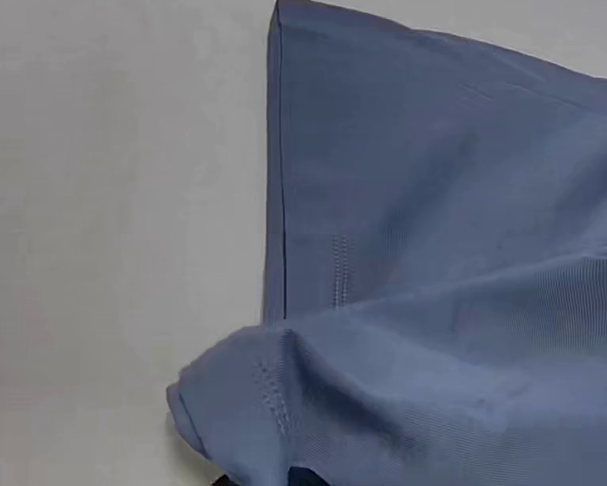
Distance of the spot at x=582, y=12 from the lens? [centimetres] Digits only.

44

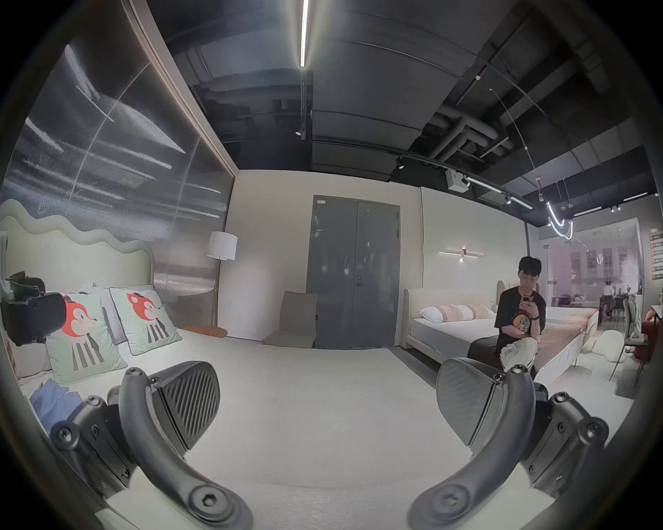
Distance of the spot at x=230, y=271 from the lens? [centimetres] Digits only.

272

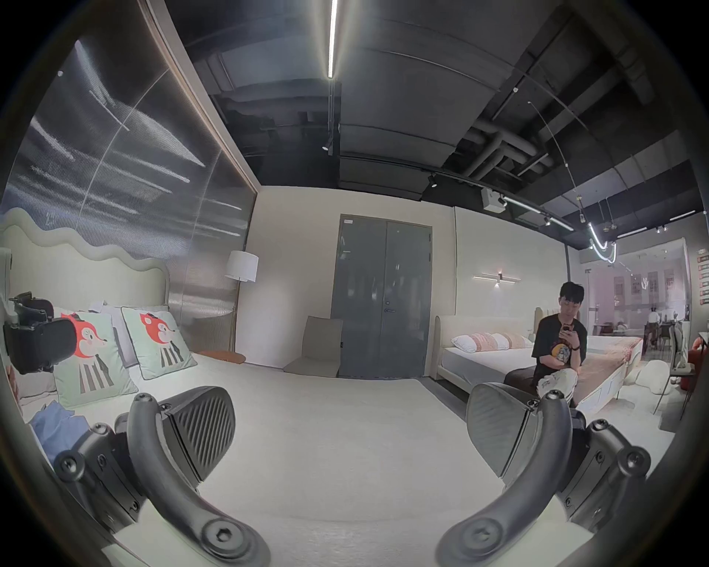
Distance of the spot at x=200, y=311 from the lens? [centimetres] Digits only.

181

